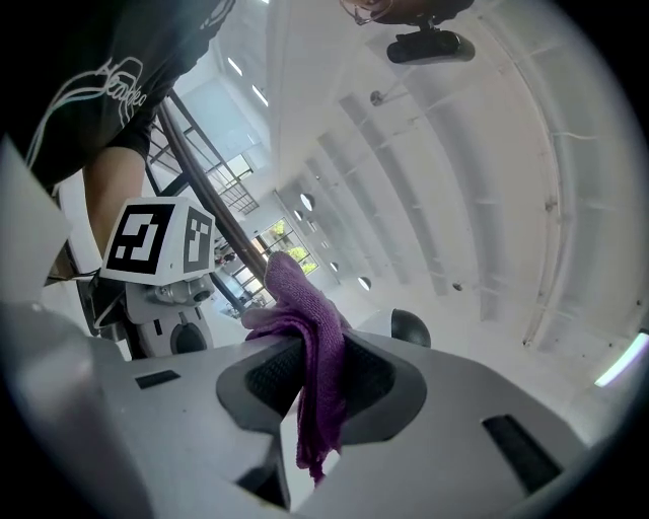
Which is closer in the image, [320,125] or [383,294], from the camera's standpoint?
[320,125]

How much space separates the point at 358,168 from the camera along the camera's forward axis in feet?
12.276

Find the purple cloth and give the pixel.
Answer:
(304, 314)

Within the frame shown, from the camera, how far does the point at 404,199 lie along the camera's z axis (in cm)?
319.5

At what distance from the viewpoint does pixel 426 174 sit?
2.429 meters

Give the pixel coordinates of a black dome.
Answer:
(409, 326)

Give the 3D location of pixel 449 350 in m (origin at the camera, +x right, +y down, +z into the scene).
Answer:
(3.134, 2.349, 2.832)

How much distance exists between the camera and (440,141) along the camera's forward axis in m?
1.596

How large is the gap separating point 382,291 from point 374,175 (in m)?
4.587

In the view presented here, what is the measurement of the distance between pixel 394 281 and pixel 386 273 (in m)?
0.472

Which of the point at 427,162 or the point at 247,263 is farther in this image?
the point at 427,162

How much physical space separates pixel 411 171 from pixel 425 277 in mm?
3170

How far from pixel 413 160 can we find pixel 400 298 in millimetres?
4592

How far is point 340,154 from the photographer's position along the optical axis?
12.707ft

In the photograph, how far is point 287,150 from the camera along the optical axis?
4.006m

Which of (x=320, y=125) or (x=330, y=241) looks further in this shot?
(x=330, y=241)

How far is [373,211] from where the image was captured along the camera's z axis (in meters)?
4.386

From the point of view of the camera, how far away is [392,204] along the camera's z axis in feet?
11.842

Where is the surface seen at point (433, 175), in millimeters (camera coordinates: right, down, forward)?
(2032, -1500, 2305)
